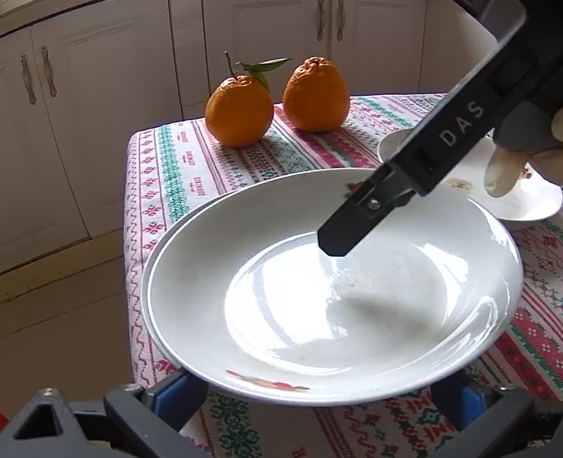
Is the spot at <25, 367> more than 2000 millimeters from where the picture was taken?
Nope.
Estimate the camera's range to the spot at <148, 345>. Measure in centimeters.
About 21.0 centimeters.
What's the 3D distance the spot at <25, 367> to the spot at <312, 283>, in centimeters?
About 105.4 centimeters.
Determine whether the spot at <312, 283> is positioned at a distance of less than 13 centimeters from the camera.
Nope.
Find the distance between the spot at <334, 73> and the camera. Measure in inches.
About 16.5 inches.
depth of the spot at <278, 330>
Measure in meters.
About 0.173 meters.
